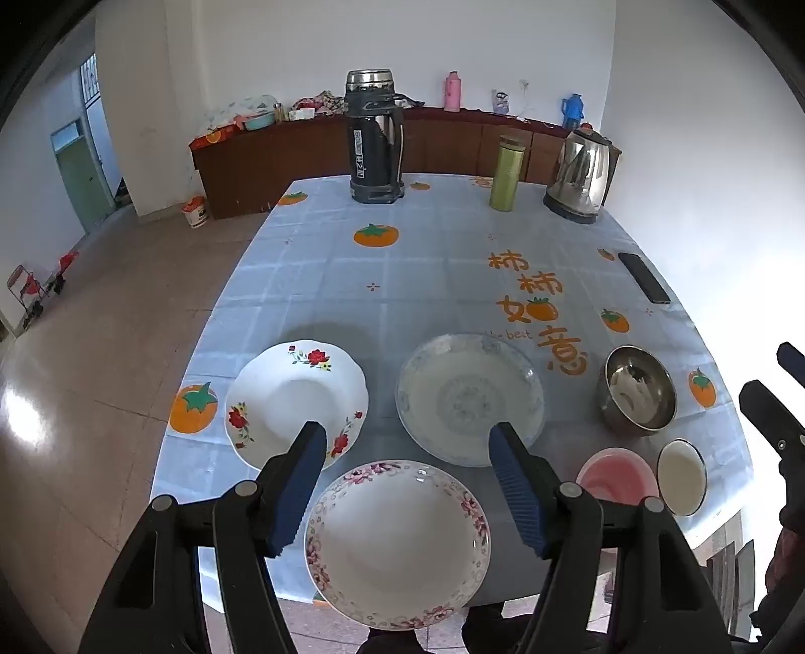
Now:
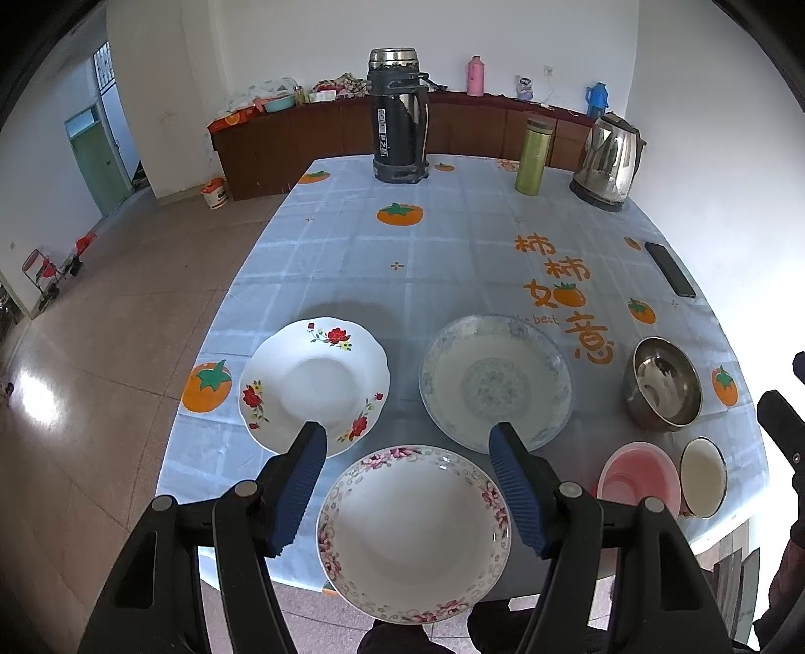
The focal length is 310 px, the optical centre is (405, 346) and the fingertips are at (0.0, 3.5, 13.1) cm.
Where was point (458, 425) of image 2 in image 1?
[434, 440]
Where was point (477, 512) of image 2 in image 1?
[456, 521]
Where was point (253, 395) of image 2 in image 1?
[239, 416]
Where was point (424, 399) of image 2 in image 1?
[401, 416]
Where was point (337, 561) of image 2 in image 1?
[325, 572]
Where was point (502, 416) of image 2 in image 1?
[478, 429]
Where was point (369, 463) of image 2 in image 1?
[351, 478]
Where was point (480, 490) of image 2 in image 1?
[458, 500]
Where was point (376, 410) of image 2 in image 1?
[356, 427]
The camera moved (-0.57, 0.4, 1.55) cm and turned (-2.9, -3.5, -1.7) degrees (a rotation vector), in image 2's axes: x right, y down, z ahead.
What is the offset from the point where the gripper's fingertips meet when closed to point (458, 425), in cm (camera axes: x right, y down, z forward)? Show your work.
Match in image 1: (434, 440)
Lens distortion: small
Corrected for the turn = (434, 440) rotated by (2.9, 3.5, 1.7) degrees = (450, 425)
Shift in x = 450 − 458 = -8 px, too small to triangulate
Estimated depth ≈ 30.9 cm
Right of the camera ≈ 5.4 cm
Down from the camera ≈ 8.2 cm
Offset = (right, down, depth) − fingertips = (5.4, 8.2, 30.9) − (0.0, 3.5, 13.1) = (5.4, 4.7, 17.8) cm
Would the fingertips close on that exact spot? no
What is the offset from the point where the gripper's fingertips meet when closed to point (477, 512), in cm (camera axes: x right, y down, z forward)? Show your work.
Match in image 1: (456, 521)
Lens distortion: too large to triangulate
Estimated depth ≈ 26.0 cm
Right of the camera ≈ 6.8 cm
Down from the camera ≈ 15.8 cm
Offset = (right, down, depth) − fingertips = (6.8, 15.8, 26.0) − (0.0, 3.5, 13.1) = (6.8, 12.3, 12.9) cm
Would the fingertips close on that exact spot? no
